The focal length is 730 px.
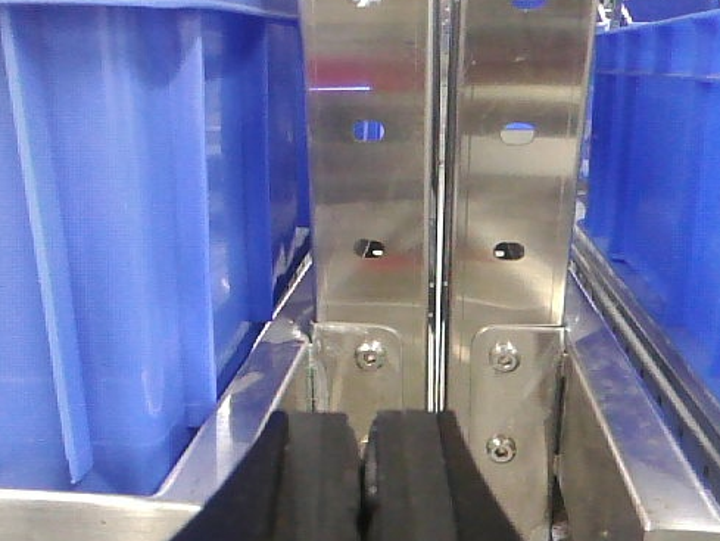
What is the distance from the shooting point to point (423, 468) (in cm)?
9.6

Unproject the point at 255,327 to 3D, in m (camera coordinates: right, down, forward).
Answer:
(-0.049, 0.027, 0.337)

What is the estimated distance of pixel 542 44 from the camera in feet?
0.86

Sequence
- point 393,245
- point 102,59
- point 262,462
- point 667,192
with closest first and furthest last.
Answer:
point 262,462, point 102,59, point 393,245, point 667,192

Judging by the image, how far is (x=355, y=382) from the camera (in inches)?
13.01

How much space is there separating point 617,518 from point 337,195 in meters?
0.15

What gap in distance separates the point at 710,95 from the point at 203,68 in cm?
22.2

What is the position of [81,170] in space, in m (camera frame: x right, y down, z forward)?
(-0.081, -0.029, 0.209)

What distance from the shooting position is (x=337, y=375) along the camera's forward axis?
330 mm

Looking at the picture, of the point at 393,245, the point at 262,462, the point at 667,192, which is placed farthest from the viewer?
the point at 667,192

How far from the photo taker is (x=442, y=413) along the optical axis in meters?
0.11

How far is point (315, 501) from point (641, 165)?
40.1 cm

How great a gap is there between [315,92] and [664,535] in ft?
0.61

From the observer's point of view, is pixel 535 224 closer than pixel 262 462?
No

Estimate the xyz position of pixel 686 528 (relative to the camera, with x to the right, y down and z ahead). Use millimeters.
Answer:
(90, 71, 206)

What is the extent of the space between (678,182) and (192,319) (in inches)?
10.09

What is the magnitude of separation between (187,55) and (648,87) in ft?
0.98

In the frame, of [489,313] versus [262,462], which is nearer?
[262,462]

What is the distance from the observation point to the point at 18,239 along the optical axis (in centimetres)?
21.5

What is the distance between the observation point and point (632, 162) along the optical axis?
0.46 metres

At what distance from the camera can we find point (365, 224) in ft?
0.98

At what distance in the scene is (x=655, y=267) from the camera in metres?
0.42

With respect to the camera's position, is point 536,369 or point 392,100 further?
point 536,369
